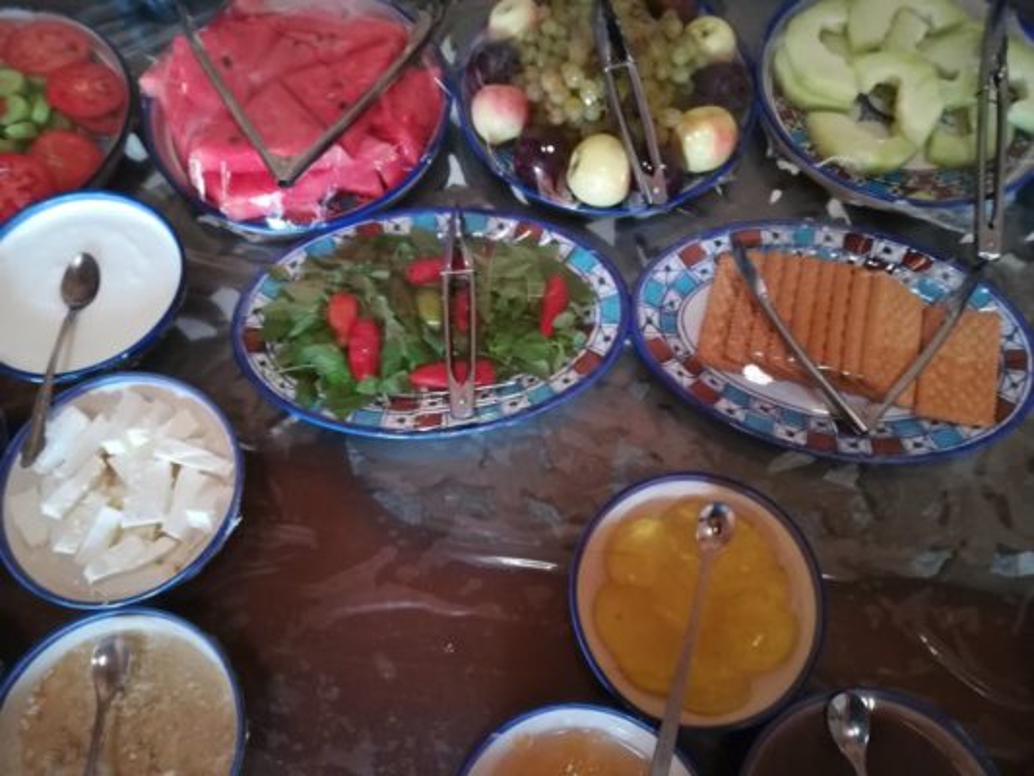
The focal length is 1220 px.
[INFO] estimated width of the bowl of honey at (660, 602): 17 centimetres.
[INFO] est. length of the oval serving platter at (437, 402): 29 centimetres.
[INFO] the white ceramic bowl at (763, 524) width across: 17 centimetres.
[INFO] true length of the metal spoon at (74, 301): 17 centimetres.
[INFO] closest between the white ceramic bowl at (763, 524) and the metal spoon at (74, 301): The white ceramic bowl.
